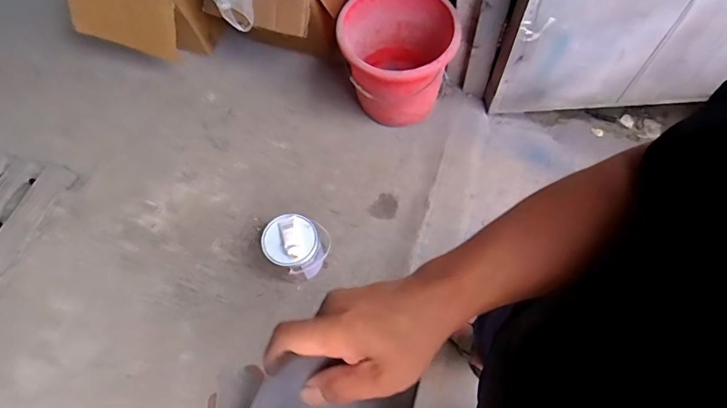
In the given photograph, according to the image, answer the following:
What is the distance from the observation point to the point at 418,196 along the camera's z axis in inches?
60.46

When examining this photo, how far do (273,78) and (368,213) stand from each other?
73.3 centimetres

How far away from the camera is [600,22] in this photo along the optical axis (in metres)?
1.29

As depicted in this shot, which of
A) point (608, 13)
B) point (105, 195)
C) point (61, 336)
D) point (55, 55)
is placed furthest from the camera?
point (55, 55)

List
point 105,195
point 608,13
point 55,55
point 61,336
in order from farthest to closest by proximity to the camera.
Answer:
point 55,55 > point 105,195 > point 61,336 > point 608,13

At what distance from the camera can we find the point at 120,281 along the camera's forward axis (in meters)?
1.48

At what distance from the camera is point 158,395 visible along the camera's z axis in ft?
4.24

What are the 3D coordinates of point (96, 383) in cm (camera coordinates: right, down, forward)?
(-76.4, 51.8, 134.0)

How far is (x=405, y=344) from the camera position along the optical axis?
0.29 m

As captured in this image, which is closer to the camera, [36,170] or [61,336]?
[61,336]

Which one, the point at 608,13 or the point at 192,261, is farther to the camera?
the point at 192,261

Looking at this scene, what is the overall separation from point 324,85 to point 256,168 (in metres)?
0.44

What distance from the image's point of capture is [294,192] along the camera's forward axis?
5.129ft

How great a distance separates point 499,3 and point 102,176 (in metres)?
1.45

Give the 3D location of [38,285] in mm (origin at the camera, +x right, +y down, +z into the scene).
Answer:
(-1039, 262, 1503)

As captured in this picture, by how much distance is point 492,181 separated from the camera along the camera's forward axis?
5.225 ft

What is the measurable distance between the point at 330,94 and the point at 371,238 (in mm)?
631

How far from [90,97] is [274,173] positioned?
0.81 meters

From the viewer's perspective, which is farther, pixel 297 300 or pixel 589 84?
pixel 589 84

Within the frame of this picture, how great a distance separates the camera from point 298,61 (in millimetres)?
1859

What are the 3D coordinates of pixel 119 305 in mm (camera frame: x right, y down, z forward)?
(-755, 316, 1448)

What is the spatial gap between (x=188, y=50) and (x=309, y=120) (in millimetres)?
559

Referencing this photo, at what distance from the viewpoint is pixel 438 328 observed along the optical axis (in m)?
0.30
